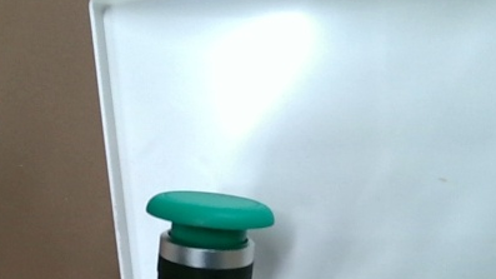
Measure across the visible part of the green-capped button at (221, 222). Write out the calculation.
Real span ≈ 3.5 cm
Edge pixels: (152, 214), (265, 227)
Span in pixels = √((265 − 152)² + (227 − 214)²) = 114 px
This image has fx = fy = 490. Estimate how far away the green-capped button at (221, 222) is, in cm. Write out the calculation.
Depth = focal length × real span ÷ span in pixels = 490 × 3.5 ÷ 114 = 15.0 cm
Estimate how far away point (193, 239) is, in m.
0.145
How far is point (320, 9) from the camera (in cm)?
19.0
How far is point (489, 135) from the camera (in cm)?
18.3
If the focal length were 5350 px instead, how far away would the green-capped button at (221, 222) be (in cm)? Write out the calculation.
Depth = focal length × real span ÷ span in pixels = 5350 × 3.5 ÷ 114 = 164.3 cm
